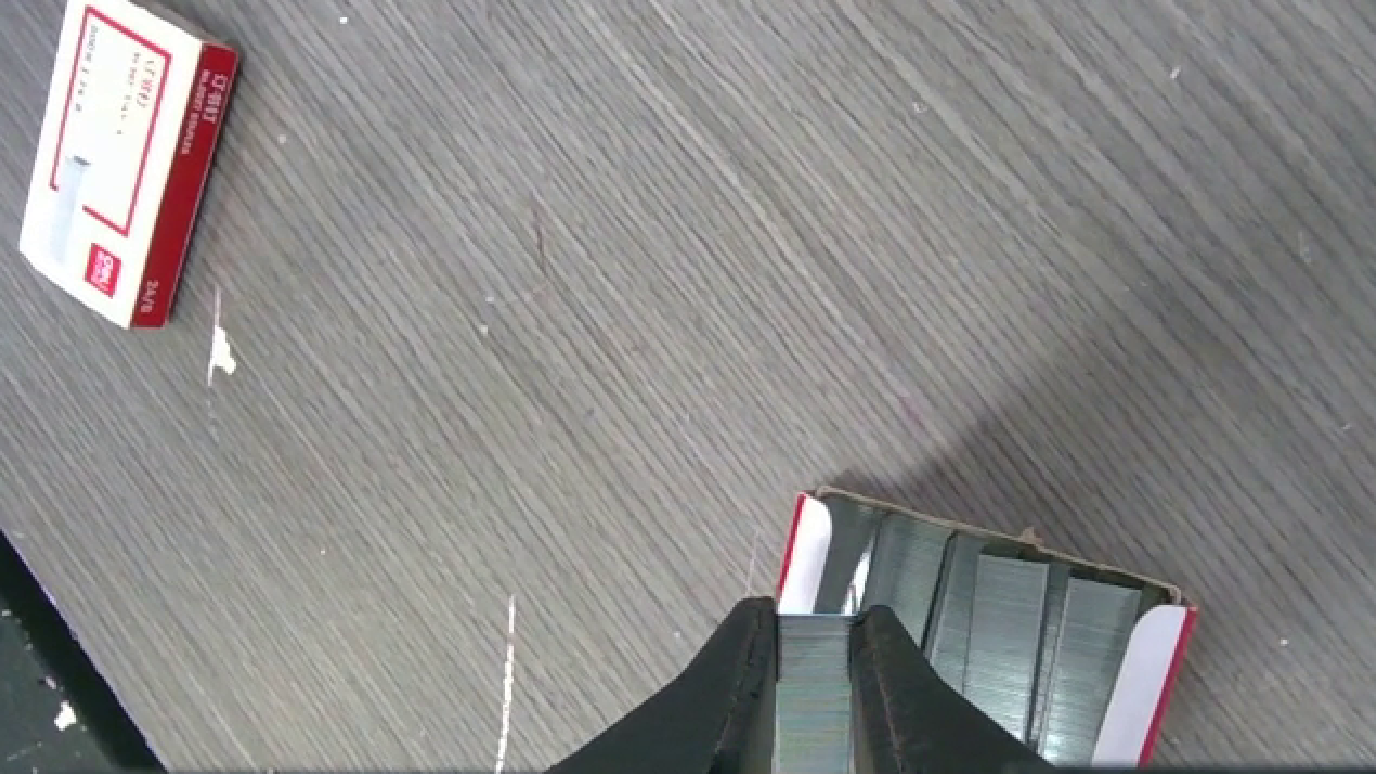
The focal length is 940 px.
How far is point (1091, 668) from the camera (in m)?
0.160
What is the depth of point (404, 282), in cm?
20.3
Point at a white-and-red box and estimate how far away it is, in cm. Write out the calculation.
Location: (141, 81)
Opposite edges: (42, 134), (207, 179)
Span in pixels = sqrt((207 - 42)^2 + (179 - 134)^2) = 171 px
Actual span ≈ 4.0 cm
Depth = focal length * actual span / span in pixels = 940 * 4.0 / 171 = 22.0 cm
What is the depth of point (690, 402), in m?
0.187
